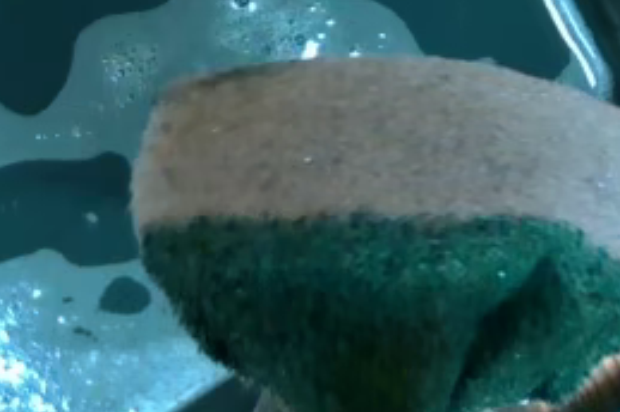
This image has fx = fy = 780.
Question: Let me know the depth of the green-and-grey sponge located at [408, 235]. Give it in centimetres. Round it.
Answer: It's roughly 7 centimetres from the lens.

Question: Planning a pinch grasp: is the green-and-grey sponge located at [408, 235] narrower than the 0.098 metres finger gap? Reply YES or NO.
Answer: YES

